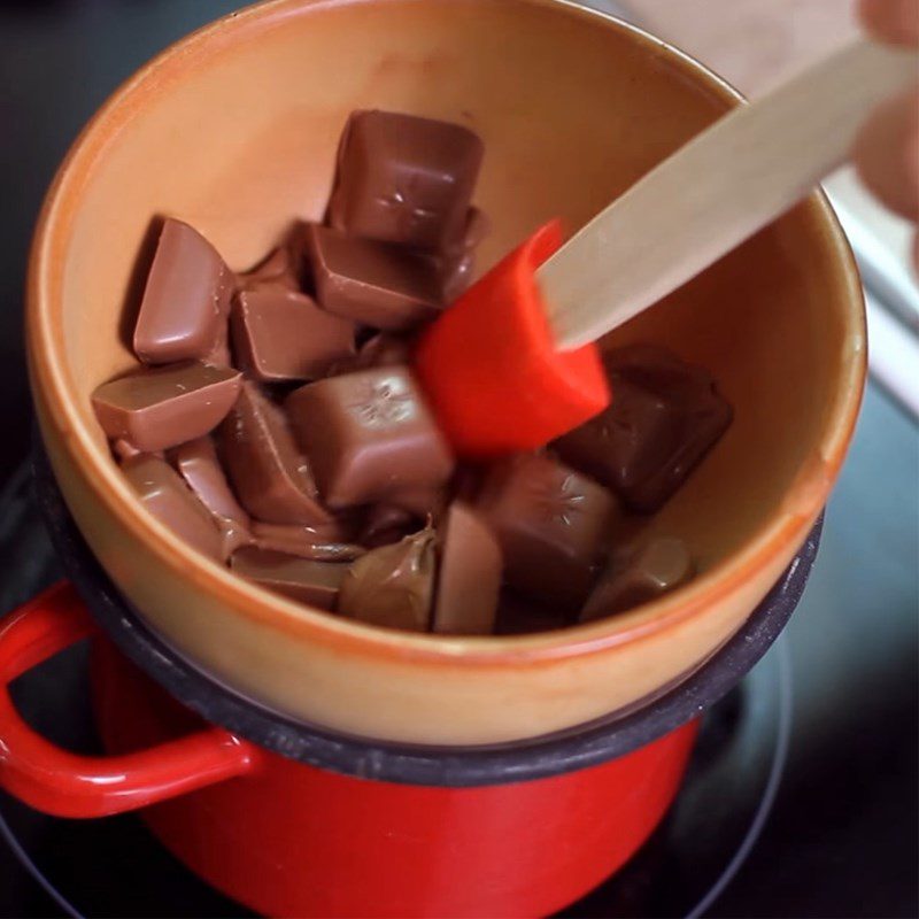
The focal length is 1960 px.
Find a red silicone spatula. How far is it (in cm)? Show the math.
Location: (636, 257)
Edges: (440, 416), (905, 51)
Size in pixels = √((905 − 440)² + (416 − 51)²) = 591 px
Actual size ≈ 12.6 cm
Distance from the camera = focal length × actual size / size in pixels = 1960 × 12.6 / 591 = 41.8 cm
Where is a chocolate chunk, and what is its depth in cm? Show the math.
Location: (649, 426)
Edges: (605, 484), (695, 367)
Size in pixels = √((695 − 605)² + (484 − 367)²) = 148 px
Actual size ≈ 3.4 cm
Distance from the camera = focal length × actual size / size in pixels = 1960 × 3.4 / 148 = 45.0 cm
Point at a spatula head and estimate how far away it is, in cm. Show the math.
Location: (507, 363)
Edges: (502, 455), (514, 251)
Size in pixels = √((514 − 502)² + (455 − 251)²) = 204 px
Actual size ≈ 4.7 cm
Distance from the camera = focal length × actual size / size in pixels = 1960 × 4.7 / 204 = 45.2 cm
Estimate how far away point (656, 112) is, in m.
0.462
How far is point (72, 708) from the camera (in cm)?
51.6
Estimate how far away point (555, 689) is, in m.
0.373
